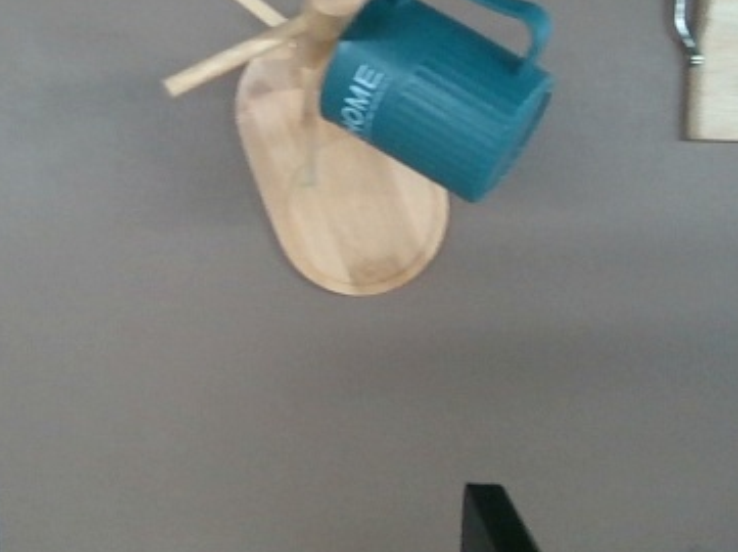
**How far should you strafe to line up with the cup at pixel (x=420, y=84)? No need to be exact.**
Around 8 cm right.

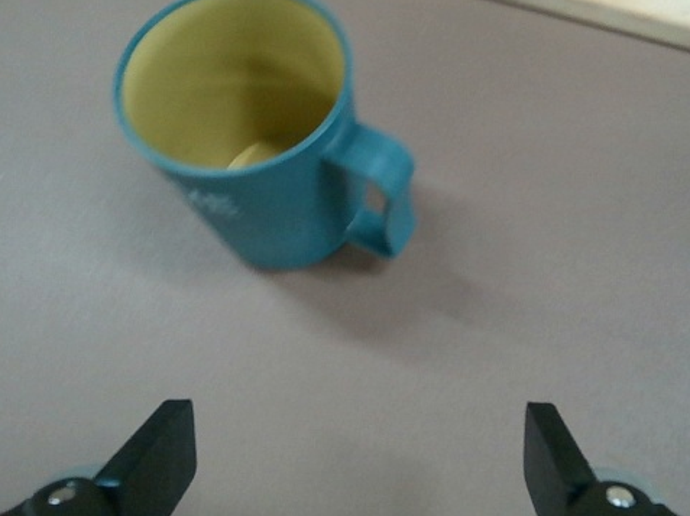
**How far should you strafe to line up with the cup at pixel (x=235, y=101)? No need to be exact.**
Around 6 cm left.

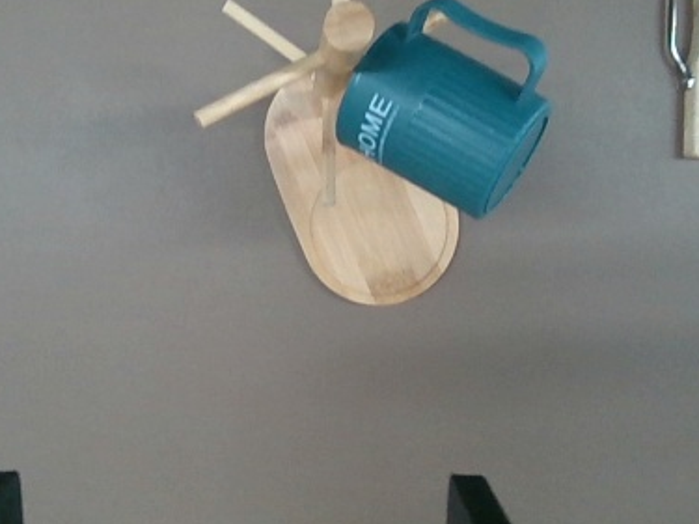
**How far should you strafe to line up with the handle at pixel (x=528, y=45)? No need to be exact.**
Around 13 cm right.

